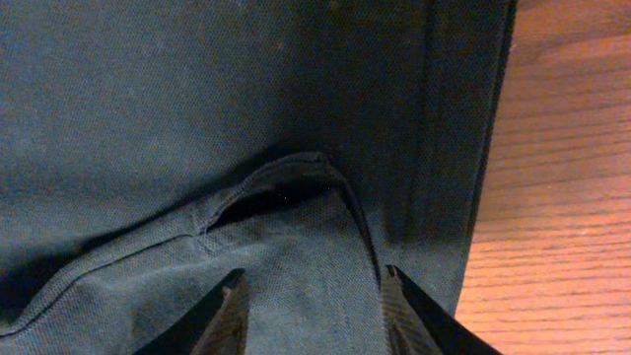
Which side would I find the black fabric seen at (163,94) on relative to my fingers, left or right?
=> left
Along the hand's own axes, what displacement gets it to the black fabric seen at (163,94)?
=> left: 5.0 cm, then up: 5.2 cm, then forward: 3.5 cm
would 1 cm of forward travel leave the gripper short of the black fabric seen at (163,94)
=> yes
